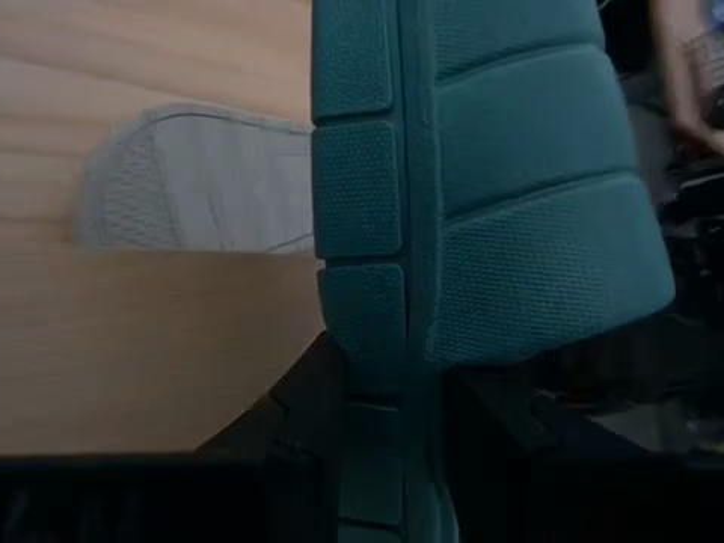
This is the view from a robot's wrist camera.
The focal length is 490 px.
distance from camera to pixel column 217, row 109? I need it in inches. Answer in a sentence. The camera is 11.1 inches from pixel column 217, row 109.
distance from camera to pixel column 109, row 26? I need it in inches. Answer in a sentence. The camera is 12.3 inches from pixel column 109, row 26.
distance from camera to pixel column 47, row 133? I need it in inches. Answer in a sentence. The camera is 10.9 inches from pixel column 47, row 133.
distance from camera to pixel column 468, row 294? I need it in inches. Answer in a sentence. The camera is 3.6 inches from pixel column 468, row 294.
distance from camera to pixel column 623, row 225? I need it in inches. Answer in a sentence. The camera is 3.5 inches from pixel column 623, row 225.
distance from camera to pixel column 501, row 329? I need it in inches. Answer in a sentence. The camera is 3.6 inches from pixel column 501, row 329.
